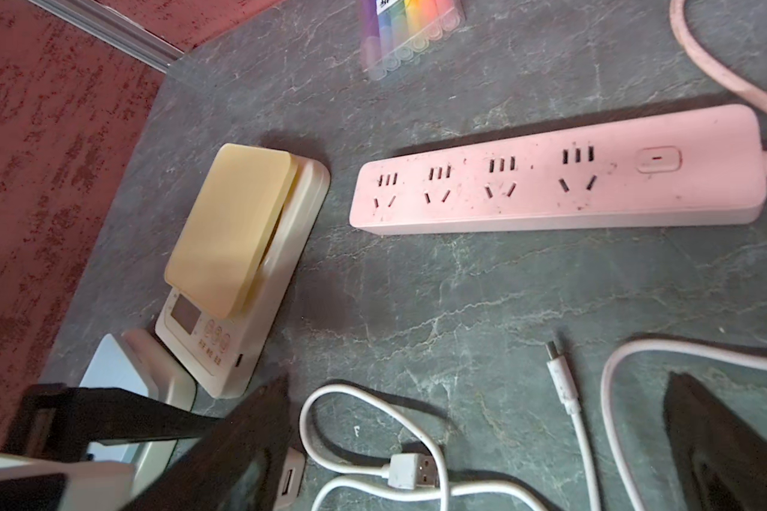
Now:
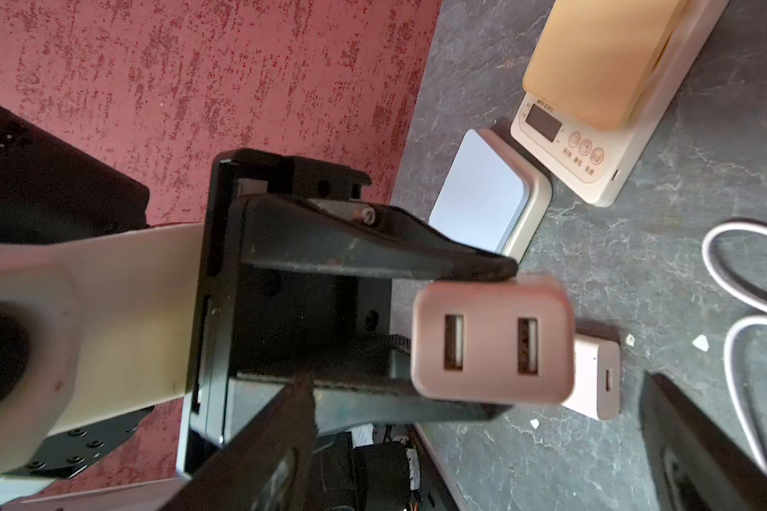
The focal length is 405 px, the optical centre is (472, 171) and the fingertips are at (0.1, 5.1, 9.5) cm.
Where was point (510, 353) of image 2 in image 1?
out of view
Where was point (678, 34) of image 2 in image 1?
[284, 222]
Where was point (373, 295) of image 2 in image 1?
out of view
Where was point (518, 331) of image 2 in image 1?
out of view
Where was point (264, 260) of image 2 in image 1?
out of view
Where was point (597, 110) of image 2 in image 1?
[216, 305]
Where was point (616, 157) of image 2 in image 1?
[237, 342]
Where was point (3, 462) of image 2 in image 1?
out of view
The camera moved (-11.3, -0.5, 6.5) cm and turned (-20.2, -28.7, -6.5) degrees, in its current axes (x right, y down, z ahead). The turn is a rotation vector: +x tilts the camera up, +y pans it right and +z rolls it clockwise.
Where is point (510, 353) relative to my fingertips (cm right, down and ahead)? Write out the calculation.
Match in image 1: out of view, so can't triangulate
Depth ≈ 9.5 cm
Right of the camera ≈ 0.9 cm
Down from the camera ≈ 4.0 cm
From the fingertips = (right, down, depth) - fingertips = (0.9, 4.0, 9.5) - (0.1, 5.1, 9.5) = (0.8, -1.1, 0.0) cm
Between the fingers? maybe
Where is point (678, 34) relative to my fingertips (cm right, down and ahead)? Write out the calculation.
Match in image 1: (284, 222)
Lens distortion: small
Corrected for the turn = (284, 222) rotated by (20.2, 28.7, 6.5) degrees = (503, 67)
Shift in x = 503 - 678 = -175 px
Pixels from centre = 503 - 472 = 31 px
Depth = (focal length · move right - pixels from centre · move ahead) / shift = (405 · (-11.3) - 31 · 6.5) / (-175) = (-4576.5 - 201.5) / (-175) = -4778 / (-175) = 27.3 cm
Right of the camera ≈ 13.9 cm
Down from the camera ≈ -8.6 cm
From the fingertips = (right, down, depth) - fingertips = (13.9, -8.6, 27.3) - (0.1, 5.1, 9.5) = (13.8, -13.7, 17.8) cm
Between the fingers? no
